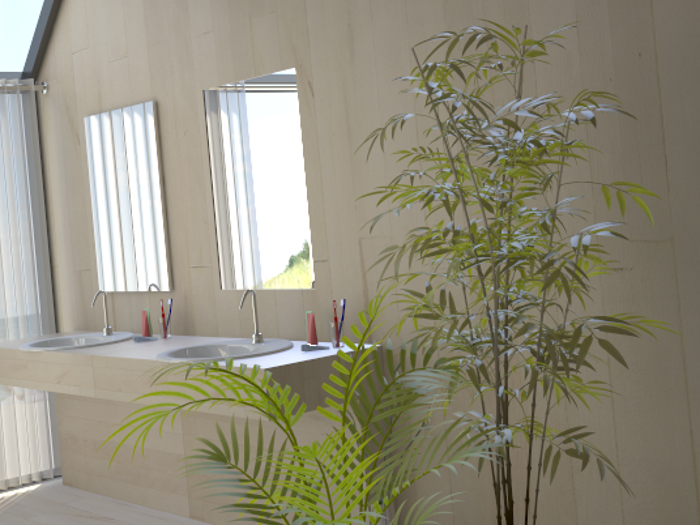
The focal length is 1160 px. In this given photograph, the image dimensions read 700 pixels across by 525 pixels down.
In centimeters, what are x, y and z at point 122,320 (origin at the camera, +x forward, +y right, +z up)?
(569, -111, -28)

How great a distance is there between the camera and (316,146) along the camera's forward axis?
4.41 meters

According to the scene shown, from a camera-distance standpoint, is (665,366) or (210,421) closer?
(665,366)

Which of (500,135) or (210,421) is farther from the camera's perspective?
(210,421)

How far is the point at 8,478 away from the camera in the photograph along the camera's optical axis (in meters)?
5.97

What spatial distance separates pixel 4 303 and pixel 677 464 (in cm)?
373

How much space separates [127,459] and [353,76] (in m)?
2.31

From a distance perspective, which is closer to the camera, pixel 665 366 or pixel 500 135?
pixel 500 135

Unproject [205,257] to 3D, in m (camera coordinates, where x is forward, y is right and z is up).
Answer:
(5.07, -0.63, 0.02)

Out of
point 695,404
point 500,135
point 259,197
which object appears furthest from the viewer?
point 259,197

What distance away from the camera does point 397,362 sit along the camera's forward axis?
419 centimetres

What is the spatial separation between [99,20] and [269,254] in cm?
168

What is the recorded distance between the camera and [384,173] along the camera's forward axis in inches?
163

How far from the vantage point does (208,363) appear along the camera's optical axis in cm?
237

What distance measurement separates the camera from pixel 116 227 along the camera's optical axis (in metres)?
5.59

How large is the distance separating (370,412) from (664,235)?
1.05 meters

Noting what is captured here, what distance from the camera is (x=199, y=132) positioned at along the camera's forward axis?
16.5ft

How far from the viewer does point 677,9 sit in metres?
3.16

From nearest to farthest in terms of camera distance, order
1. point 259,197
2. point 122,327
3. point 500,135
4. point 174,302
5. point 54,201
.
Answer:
point 500,135 → point 259,197 → point 174,302 → point 122,327 → point 54,201

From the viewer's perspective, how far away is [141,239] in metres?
5.43

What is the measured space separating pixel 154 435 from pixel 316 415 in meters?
1.21

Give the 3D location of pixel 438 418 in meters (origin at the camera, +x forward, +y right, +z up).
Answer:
(4.06, 0.31, -0.54)

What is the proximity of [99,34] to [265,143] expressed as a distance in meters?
1.42
